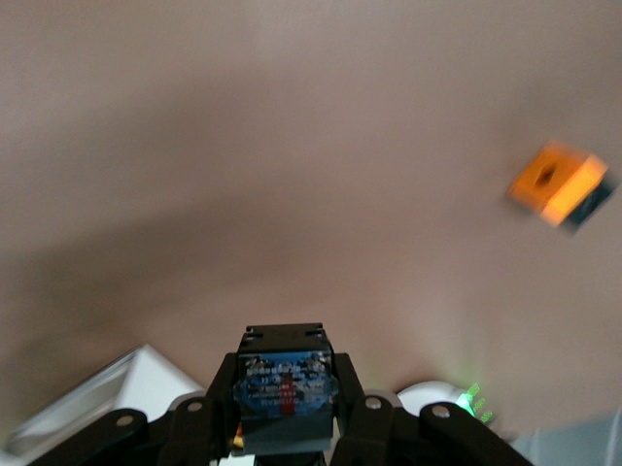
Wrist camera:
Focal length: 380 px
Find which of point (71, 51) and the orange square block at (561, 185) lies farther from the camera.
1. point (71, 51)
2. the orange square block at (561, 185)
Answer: 2
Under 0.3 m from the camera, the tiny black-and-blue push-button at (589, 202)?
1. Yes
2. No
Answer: 2
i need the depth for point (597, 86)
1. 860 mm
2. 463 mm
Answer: 2
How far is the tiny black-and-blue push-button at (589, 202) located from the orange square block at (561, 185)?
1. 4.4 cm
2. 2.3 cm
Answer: 1
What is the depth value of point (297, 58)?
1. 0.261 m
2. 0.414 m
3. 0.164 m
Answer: 2
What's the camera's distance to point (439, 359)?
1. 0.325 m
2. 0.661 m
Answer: 2
